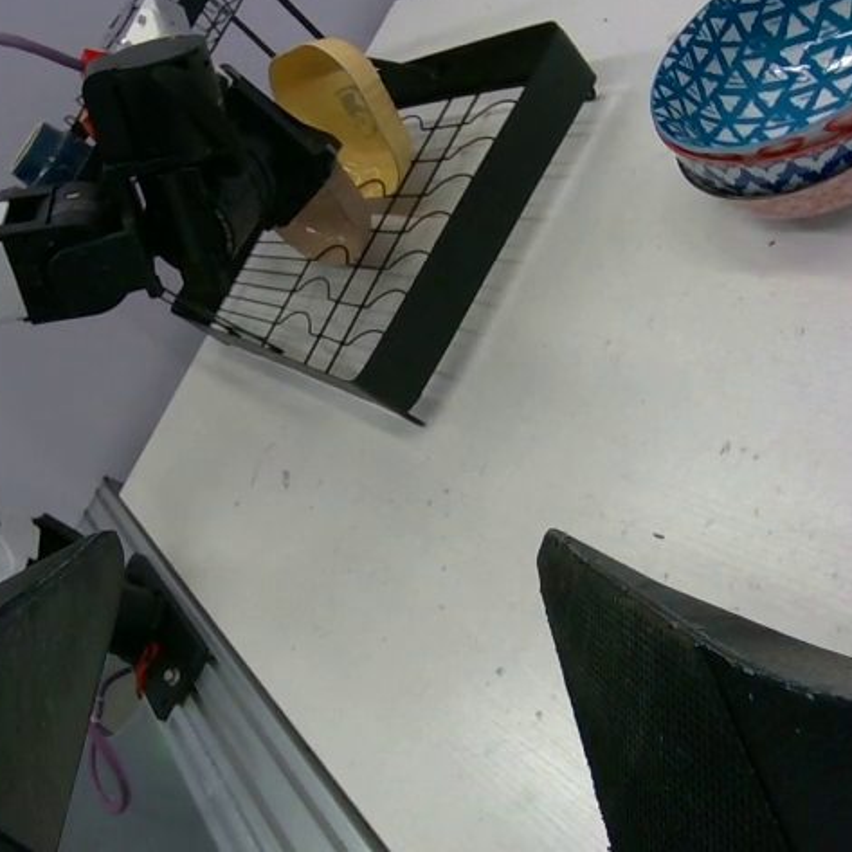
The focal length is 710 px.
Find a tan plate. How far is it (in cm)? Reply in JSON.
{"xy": [325, 81], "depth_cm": 62.9}
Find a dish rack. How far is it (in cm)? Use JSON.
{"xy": [409, 316], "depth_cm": 46.1}
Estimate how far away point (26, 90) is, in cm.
73.3
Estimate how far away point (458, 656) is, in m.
0.398
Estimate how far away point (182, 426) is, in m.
0.799
